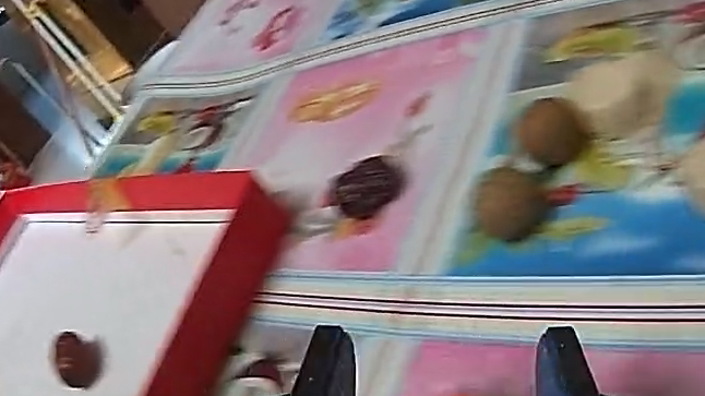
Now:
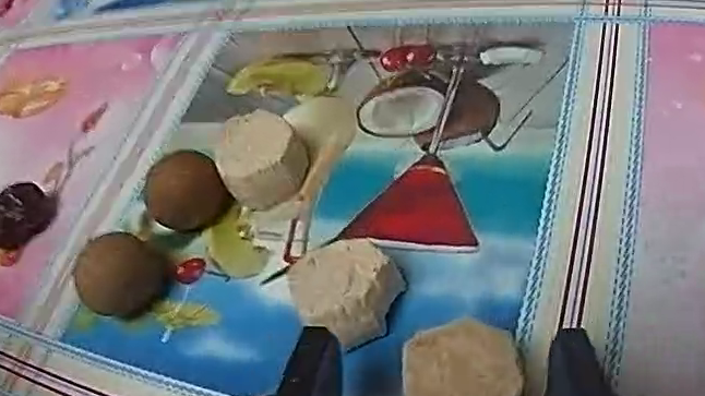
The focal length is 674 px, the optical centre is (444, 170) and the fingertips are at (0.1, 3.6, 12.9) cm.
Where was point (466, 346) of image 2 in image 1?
out of view
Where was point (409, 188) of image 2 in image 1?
out of view
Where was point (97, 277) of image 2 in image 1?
[491, 211]
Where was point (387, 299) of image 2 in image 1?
out of view
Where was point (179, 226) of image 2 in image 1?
[549, 161]
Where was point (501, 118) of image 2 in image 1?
out of view
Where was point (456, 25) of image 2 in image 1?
out of view
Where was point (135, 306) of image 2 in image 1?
[519, 231]
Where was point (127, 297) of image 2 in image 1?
[512, 225]
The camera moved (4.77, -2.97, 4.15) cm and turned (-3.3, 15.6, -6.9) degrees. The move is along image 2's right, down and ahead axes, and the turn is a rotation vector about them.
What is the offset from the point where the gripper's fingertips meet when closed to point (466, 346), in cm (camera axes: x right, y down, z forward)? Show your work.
Same point in image 1: out of view, so can't triangulate
Depth by eye ≈ 12.2 cm
Right of the camera = (x - centre x) * depth / focal length = (466 - 444) * 12.2 / 674 = 0.4 cm
Down from the camera = (y - centre y) * depth / focal length = (346 - 170) * 12.2 / 674 = 3.2 cm
Offset = (right, down, depth) - fingertips = (0.4, 3.2, 12.2) - (0.1, 3.6, 12.9) = (0.3, -0.4, -0.7) cm
Between the fingers? yes
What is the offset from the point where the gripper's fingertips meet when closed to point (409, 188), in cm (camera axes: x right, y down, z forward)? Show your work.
Same point in image 1: out of view, so can't triangulate
Depth by eye ≈ 16.9 cm
Right of the camera = (x - centre x) * depth / focal length = (409 - 444) * 16.9 / 674 = -0.9 cm
Down from the camera = (y - centre y) * depth / focal length = (188 - 170) * 16.9 / 674 = 0.5 cm
Offset = (right, down, depth) - fingertips = (-0.9, 0.5, 16.9) - (0.1, 3.6, 12.9) = (-1.0, -3.1, 4.0) cm
Between the fingers? no
